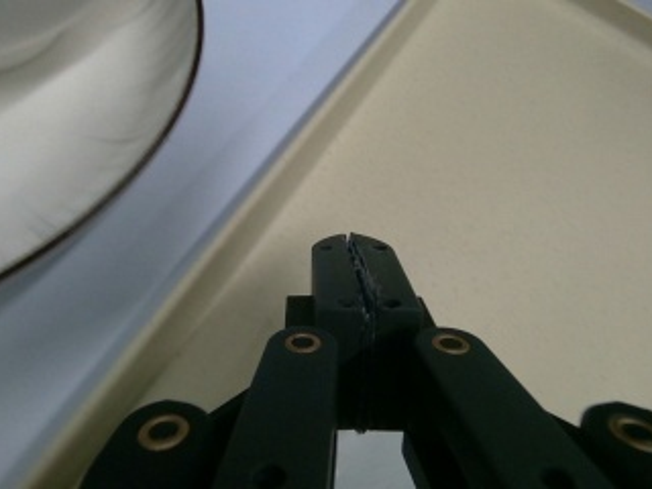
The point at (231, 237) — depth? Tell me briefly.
Approximately 11.7 cm.

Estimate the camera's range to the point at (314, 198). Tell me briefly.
Approximately 14.0 cm.

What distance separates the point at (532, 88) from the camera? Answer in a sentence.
I'd say 18.9 cm.

